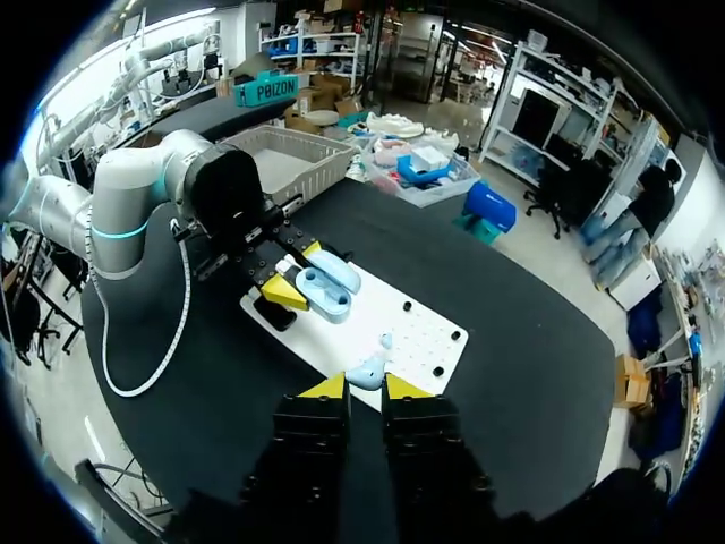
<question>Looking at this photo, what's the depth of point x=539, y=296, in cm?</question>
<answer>39.0</answer>
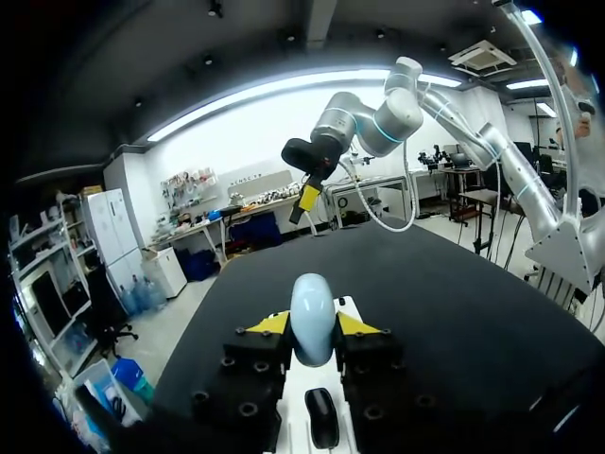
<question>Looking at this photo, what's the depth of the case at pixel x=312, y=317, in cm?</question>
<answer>8.6</answer>
